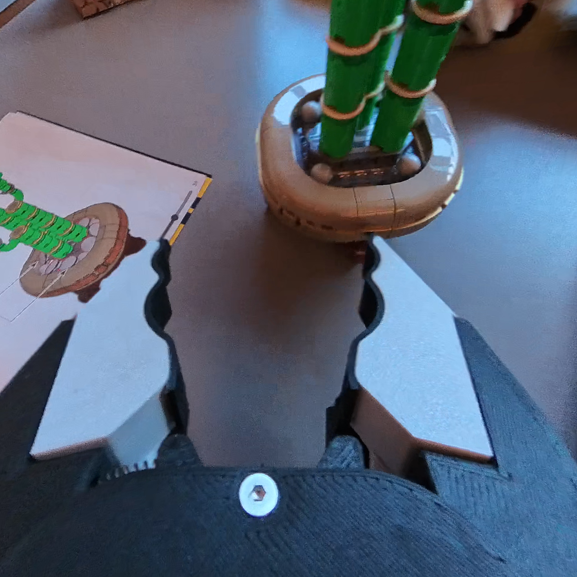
Input: I want the one farther from the camera, the open instruction booklet at pixel (38, 235) or point (85, 1).
Output: Point (85, 1).
Input: What's the distance to the tan round pot at pixel (360, 197) from the camera position? Roughly is fine.
Output: 142 millimeters.
Input: How far does point (18, 224) lie from the point of view of this shot? Roughly is fine.
Output: 196 millimeters.
Input: From the camera, how far is point (25, 40)? Roughly is fine.
Output: 262 millimeters.
